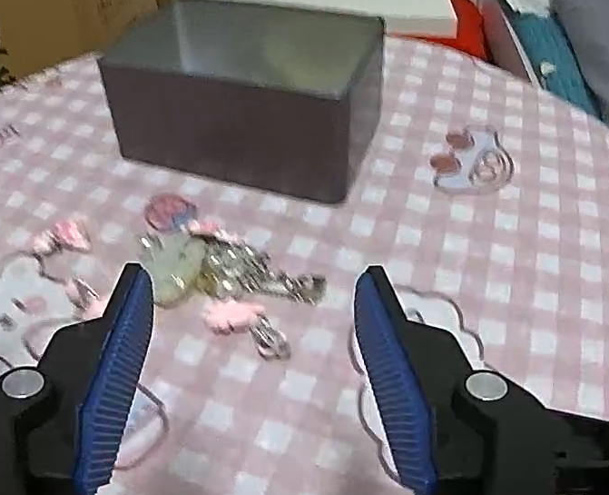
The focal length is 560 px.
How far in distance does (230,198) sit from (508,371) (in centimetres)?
16.6

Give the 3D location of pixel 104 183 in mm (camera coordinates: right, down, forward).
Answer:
(-114, -34, 307)

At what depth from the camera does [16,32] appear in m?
0.815

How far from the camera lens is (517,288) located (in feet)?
0.826

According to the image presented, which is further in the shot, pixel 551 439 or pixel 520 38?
pixel 520 38

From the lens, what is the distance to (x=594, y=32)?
0.868 metres

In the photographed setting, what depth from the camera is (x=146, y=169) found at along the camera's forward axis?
31.5 centimetres

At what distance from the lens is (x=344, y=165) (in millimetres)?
276

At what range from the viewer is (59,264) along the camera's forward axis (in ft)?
0.868

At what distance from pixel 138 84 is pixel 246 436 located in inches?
7.25

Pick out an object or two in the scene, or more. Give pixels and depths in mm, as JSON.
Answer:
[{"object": "tin", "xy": [244, 112], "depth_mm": 267}, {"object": "pink checked cloth", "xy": [525, 275], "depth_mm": 256}, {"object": "jewelry", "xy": [226, 275], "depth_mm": 260}]

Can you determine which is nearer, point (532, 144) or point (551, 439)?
point (551, 439)

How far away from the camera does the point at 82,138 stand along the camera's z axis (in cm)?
33.6

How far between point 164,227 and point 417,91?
194 millimetres

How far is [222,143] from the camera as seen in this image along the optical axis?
0.940 ft

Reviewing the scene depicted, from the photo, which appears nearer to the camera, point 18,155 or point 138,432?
point 138,432

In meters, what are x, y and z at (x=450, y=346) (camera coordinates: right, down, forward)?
(0.025, 0.018, 0.095)

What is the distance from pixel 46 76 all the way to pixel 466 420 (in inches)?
16.46
